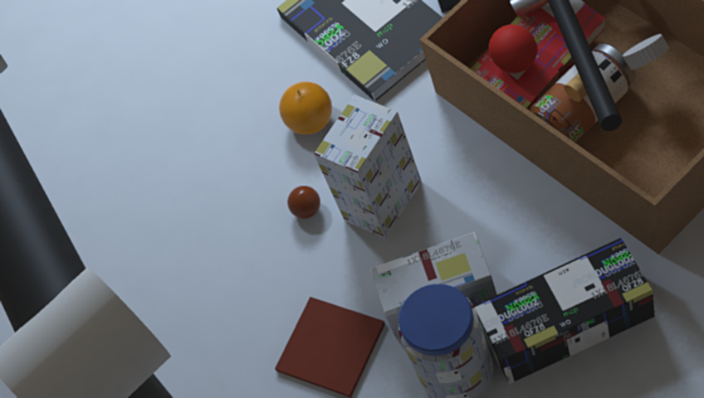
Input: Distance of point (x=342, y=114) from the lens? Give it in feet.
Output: 5.5 ft
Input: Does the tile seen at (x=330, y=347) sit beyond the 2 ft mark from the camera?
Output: Yes
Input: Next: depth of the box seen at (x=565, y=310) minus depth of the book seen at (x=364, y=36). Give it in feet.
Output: -1.1 ft
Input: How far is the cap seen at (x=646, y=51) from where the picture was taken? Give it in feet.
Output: 5.6 ft
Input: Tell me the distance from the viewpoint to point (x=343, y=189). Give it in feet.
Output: 5.6 ft
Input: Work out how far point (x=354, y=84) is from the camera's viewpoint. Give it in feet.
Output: 6.3 ft
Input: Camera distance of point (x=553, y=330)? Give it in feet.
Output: 5.2 ft
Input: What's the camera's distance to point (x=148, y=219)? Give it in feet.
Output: 6.1 ft
